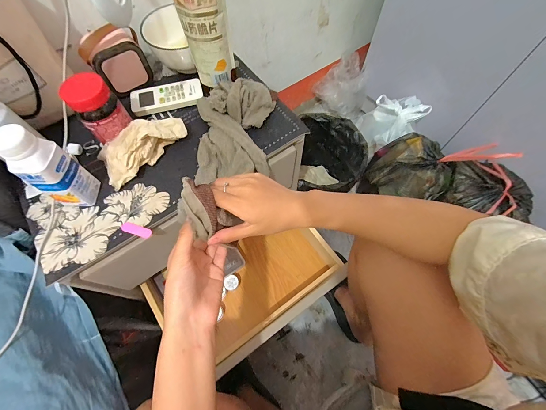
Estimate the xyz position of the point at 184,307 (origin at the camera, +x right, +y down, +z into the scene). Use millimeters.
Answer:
(-89, 103, 262)

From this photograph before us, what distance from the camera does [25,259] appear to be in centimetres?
40.5

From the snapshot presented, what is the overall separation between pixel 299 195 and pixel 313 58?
73.7cm

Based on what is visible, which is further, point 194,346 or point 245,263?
point 245,263

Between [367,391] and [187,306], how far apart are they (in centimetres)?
43.4

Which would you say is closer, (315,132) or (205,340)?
(205,340)

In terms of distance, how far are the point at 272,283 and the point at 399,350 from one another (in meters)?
0.30

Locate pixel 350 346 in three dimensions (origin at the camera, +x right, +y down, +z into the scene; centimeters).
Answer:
(21.0, 38.0, 70.2)

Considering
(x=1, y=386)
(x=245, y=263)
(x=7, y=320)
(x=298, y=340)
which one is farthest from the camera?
(x=298, y=340)

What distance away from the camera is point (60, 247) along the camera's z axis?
380 millimetres

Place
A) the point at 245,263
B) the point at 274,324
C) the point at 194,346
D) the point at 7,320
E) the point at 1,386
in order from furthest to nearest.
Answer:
the point at 245,263 → the point at 274,324 → the point at 7,320 → the point at 1,386 → the point at 194,346

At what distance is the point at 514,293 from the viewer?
243 millimetres

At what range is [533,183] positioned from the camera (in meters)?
0.69

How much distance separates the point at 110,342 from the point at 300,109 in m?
0.95

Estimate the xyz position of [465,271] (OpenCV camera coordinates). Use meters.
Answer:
(0.215, 0.074, 0.292)

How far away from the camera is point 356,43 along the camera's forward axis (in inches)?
36.31

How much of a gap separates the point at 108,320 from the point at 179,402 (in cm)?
36.3

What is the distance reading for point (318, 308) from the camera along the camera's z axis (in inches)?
29.32

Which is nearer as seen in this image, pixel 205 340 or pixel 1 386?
pixel 205 340

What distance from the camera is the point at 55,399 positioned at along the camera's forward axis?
345mm

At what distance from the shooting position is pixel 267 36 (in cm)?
70.8

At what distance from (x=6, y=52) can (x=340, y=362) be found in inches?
35.06

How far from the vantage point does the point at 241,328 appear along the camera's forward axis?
0.58 m
